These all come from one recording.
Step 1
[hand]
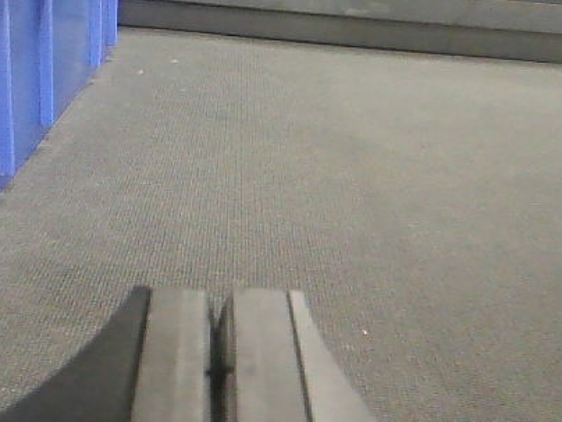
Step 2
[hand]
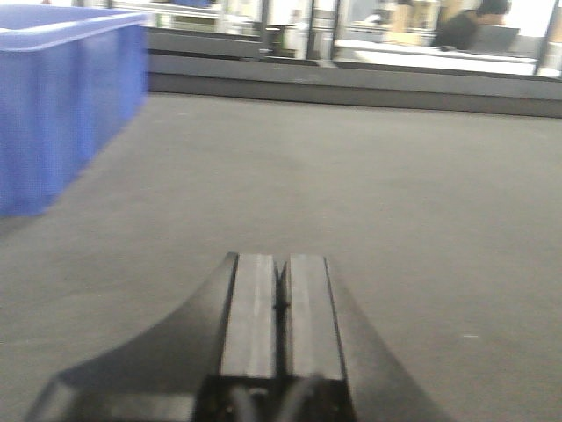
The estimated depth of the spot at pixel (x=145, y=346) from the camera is 3 inches.
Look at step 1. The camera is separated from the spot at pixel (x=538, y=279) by 17 inches.
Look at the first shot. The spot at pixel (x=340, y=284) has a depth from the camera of 16 inches.
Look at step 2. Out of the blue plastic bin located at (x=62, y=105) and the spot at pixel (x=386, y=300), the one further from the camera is the blue plastic bin located at (x=62, y=105).
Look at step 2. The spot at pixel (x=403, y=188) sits 22 inches from the camera.
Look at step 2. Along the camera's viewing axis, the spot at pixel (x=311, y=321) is 3 inches out.
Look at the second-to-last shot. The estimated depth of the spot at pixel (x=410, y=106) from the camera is 29 inches.
